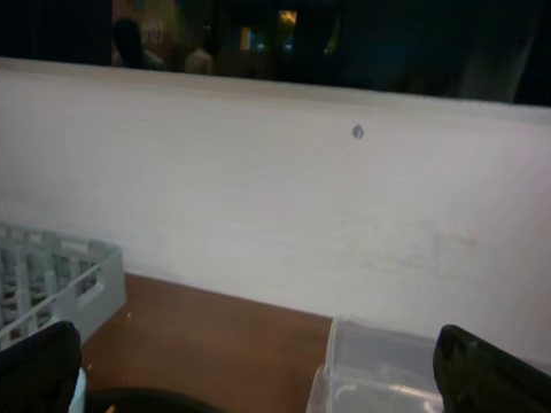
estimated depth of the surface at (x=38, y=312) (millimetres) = 448
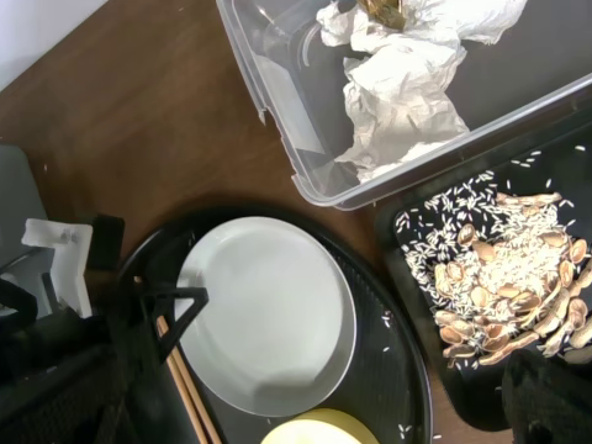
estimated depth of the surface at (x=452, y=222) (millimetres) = 322
